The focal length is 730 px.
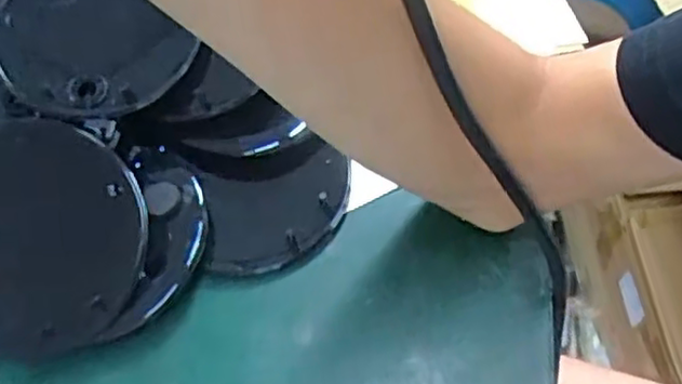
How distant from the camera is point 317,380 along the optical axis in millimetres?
327

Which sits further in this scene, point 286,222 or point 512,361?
point 286,222

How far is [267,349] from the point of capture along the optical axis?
33.6 cm

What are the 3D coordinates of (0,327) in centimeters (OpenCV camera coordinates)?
(-14.9, 5.9, 33.1)

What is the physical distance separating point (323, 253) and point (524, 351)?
0.343ft

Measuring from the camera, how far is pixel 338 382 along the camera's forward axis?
0.326m

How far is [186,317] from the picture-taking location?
34.4 centimetres

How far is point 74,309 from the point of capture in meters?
0.339

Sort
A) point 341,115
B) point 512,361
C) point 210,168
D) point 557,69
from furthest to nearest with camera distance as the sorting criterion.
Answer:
point 210,168, point 512,361, point 557,69, point 341,115

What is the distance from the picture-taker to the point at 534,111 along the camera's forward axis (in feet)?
0.934

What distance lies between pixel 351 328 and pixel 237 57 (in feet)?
0.511

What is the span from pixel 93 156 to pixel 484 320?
19.4cm

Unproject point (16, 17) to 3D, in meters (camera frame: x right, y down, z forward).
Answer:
(-0.161, -0.087, 0.370)

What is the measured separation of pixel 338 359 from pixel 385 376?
0.022m

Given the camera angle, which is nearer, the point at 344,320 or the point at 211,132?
the point at 344,320

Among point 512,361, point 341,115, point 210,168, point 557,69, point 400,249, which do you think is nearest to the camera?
point 341,115

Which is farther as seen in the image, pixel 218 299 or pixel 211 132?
pixel 211 132

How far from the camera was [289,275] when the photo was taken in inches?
13.97

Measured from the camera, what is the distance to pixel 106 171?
342 millimetres

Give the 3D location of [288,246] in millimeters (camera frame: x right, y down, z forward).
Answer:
(-26, 26, 360)

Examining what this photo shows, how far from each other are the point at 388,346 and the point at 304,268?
5.6cm

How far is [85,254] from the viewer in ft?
1.125
